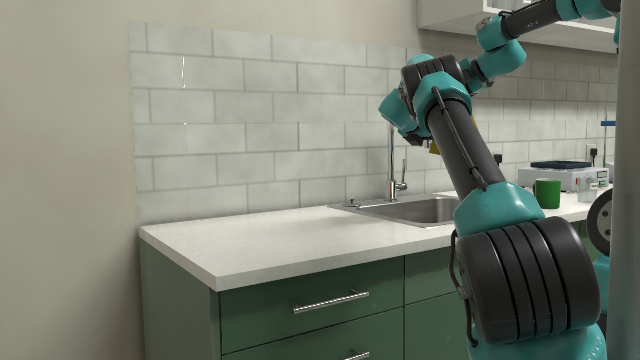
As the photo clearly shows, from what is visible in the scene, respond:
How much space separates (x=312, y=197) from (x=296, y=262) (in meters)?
0.75

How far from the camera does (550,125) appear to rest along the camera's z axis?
253.3cm

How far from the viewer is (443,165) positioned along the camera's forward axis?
7.030ft

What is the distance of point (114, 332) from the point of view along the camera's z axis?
1465 mm

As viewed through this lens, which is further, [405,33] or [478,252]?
[405,33]

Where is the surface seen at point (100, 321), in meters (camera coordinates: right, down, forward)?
(-0.629, 0.406, 1.442)

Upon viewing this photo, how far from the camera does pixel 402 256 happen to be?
127.1 cm

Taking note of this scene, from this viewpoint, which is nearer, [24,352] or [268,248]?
[268,248]

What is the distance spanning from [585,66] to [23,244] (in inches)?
105.31

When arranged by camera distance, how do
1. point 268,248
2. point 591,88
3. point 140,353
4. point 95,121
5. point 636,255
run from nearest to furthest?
point 636,255 → point 268,248 → point 95,121 → point 140,353 → point 591,88

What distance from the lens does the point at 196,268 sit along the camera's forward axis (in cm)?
105.4

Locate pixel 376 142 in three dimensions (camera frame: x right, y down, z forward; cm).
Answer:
(21.8, -14.4, 193.6)

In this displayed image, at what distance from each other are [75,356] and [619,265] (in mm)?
1369

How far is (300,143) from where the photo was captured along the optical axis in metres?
1.75

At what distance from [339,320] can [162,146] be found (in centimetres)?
74.2

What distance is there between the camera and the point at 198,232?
4.523 feet

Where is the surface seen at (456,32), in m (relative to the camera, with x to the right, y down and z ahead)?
(0.571, -0.617, 2.104)

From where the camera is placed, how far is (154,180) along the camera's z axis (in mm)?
1492

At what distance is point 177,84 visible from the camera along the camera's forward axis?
1.51 metres

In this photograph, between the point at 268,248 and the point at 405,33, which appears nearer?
the point at 268,248

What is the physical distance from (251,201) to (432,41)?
1.01 m

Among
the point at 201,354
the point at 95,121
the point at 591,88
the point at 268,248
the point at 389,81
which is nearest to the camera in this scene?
the point at 201,354

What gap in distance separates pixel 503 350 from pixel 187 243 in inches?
34.02
